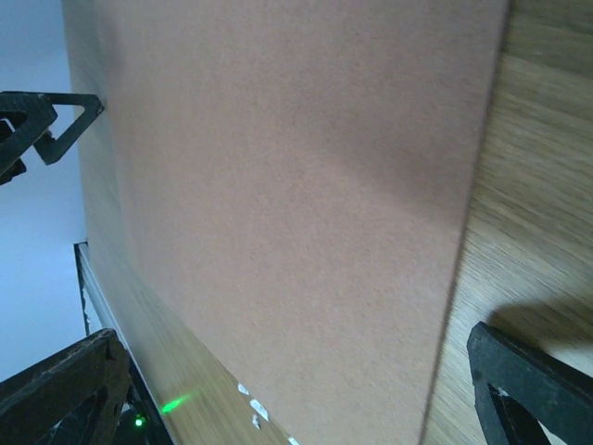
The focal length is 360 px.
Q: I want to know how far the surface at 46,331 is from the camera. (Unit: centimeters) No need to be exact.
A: 62 cm
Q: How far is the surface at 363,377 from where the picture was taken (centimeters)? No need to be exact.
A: 13 cm
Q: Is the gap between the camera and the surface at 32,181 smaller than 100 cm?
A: yes
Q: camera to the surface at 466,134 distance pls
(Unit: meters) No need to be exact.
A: 0.09 m
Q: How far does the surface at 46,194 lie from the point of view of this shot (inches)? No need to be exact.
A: 20 in
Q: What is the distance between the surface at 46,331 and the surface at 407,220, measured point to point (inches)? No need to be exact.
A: 28 in
